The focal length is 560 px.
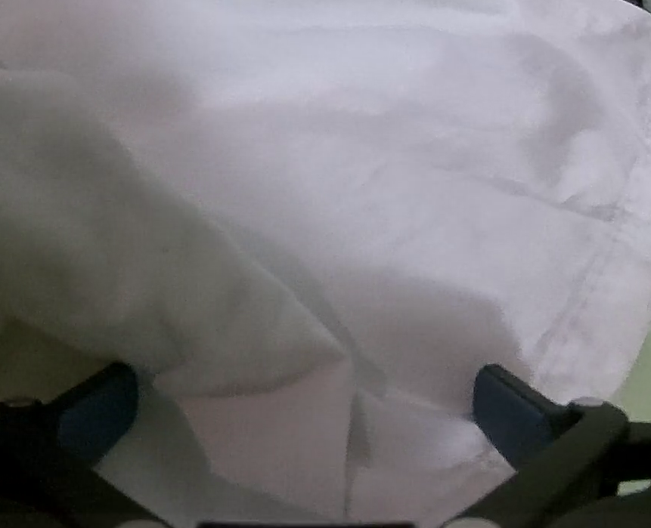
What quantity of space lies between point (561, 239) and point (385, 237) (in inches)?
2.39

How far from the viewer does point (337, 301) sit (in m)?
0.159

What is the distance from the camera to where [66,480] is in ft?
0.216

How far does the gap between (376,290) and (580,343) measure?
0.065m

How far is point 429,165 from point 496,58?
77mm

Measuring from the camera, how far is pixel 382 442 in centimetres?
13.3

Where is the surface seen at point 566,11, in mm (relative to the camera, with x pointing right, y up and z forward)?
(127, 130, 255)

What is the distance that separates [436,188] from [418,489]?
9.8 cm

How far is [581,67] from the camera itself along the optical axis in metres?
0.227

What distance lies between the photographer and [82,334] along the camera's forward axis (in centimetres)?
11.7

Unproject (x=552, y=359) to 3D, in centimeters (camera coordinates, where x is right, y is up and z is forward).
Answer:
(6.6, -2.8, 15.4)

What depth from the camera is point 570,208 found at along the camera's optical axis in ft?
0.611

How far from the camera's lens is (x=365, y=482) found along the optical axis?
0.126 meters

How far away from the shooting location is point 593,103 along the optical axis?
21.4cm

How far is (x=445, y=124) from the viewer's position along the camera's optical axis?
204mm

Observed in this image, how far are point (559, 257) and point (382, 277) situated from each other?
0.061 m

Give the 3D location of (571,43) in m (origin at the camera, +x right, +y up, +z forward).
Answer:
(0.120, 0.105, 0.241)

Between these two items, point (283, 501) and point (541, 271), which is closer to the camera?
point (283, 501)

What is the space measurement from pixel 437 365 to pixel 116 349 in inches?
3.28

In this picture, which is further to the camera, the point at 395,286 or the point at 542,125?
the point at 542,125

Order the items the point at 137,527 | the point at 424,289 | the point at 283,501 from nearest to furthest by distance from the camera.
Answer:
the point at 137,527 → the point at 283,501 → the point at 424,289

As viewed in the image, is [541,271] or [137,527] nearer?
[137,527]

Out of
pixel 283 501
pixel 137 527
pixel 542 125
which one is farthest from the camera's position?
pixel 542 125
